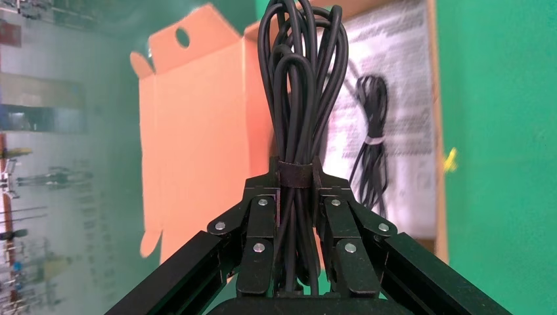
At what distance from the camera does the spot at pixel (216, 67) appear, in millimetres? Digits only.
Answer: 339
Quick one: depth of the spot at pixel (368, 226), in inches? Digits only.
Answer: 4.3
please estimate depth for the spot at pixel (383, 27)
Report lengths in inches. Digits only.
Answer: 9.6
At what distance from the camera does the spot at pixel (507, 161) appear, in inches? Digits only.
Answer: 7.9
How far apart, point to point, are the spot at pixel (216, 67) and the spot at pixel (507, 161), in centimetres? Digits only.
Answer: 29.6
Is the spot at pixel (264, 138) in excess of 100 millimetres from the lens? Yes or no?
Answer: Yes.
